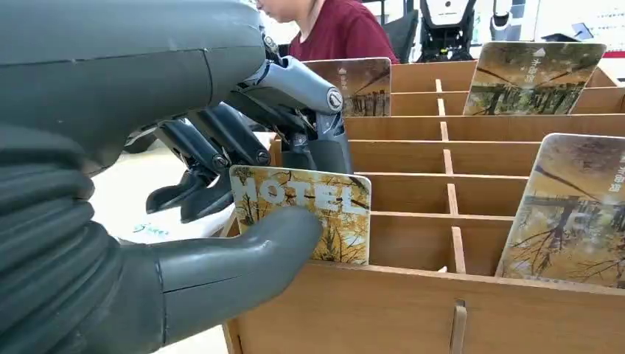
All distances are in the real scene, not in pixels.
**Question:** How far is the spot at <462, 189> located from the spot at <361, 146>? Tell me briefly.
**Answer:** Around 6.5 cm.

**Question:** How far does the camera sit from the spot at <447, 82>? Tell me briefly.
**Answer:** Estimated at 23.6 cm.

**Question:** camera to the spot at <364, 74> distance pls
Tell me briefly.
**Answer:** 20.1 cm or so.

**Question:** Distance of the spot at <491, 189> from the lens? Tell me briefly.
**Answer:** Looks like 16.1 cm.

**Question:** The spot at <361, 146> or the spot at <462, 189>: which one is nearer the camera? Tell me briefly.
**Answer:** The spot at <462, 189>, I think.

